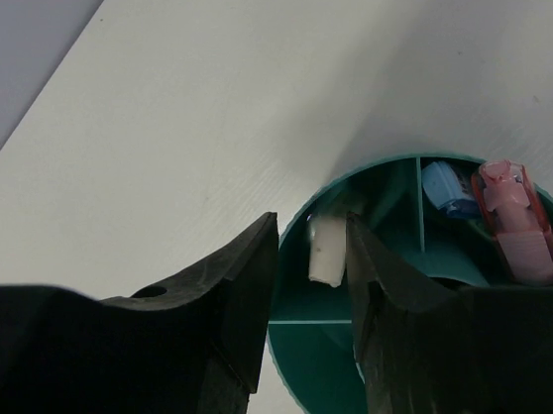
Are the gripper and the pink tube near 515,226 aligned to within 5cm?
Nope
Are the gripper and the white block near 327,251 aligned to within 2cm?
Nope
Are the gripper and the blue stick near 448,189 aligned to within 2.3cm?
Nope
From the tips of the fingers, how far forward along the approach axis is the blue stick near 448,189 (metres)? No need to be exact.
Roughly 0.02m
